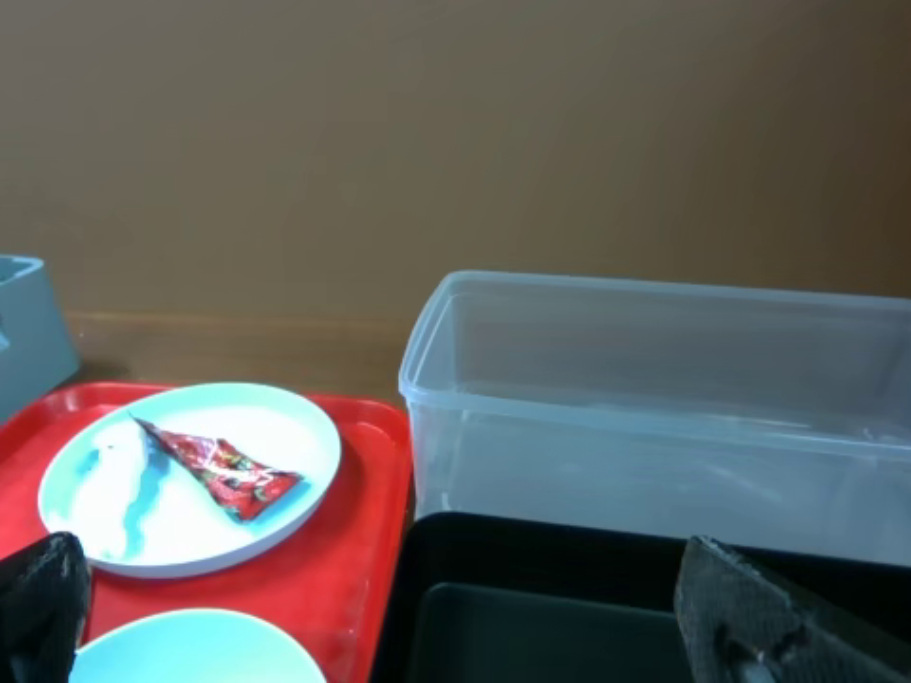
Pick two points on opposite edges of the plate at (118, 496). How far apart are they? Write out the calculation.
Physical size ≈ 18.0 cm
Edges: (48, 528), (336, 432)
Size in pixels = √((336 - 48)² + (528 - 432)²) = 304 px
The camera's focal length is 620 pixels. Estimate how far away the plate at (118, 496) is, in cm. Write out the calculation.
Depth = focal length × physical size / size in pixels = 620 × 18.0 / 304 = 36.7 cm
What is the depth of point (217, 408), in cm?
46.6
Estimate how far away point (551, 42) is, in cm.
50.5
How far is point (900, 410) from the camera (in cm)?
40.1
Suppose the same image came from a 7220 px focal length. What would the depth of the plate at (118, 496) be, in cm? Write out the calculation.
Depth = focal length × physical size / size in pixels = 7220 × 18.0 / 304 = 427.5 cm
